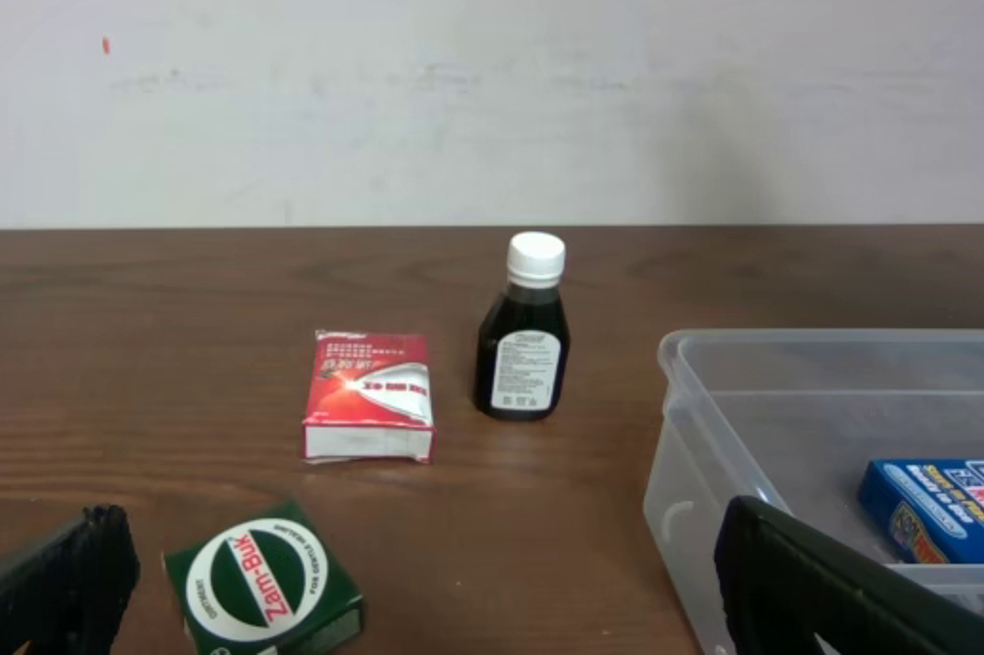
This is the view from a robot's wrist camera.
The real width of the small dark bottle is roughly 4.6 cm.
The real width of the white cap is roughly 2.9 cm.
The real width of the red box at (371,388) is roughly 6.6 cm.
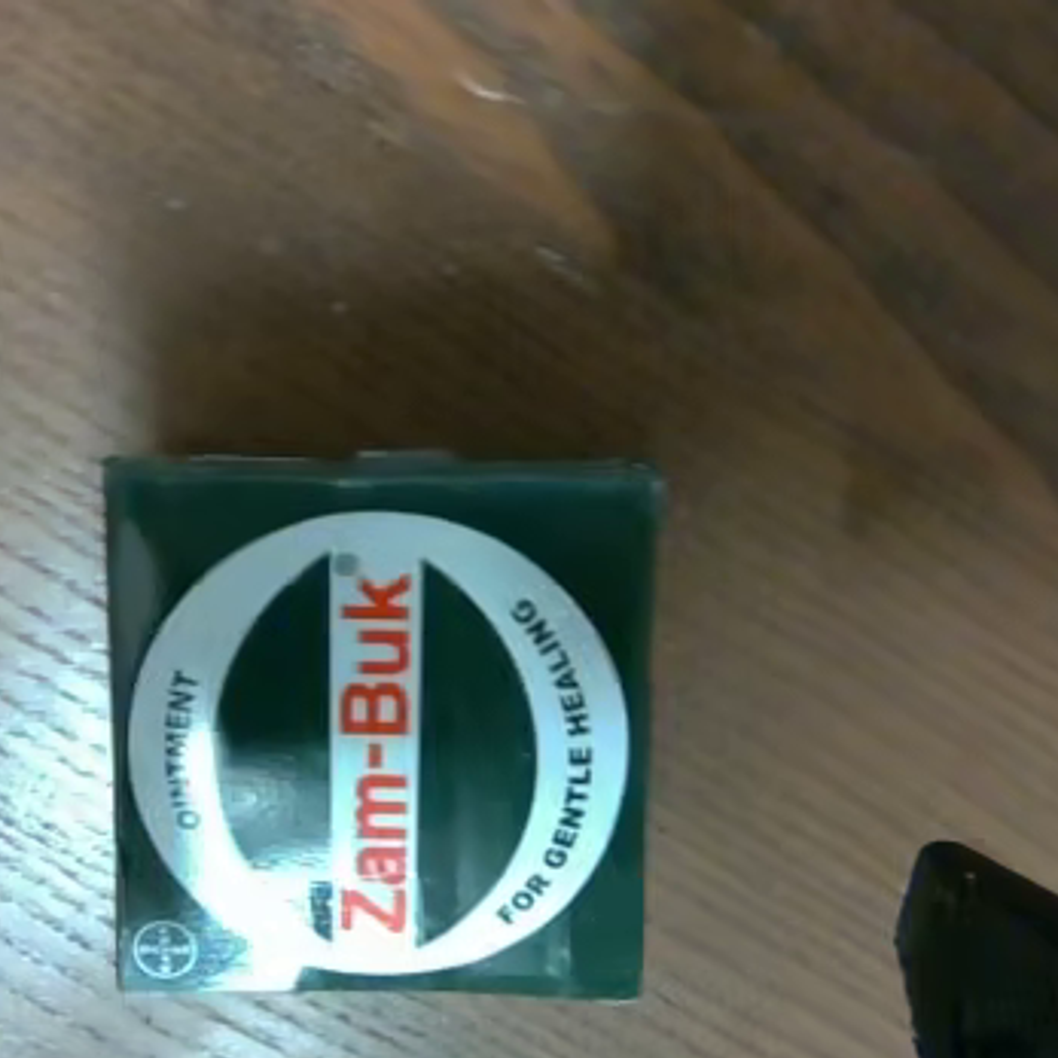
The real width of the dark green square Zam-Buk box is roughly 5.9 cm.
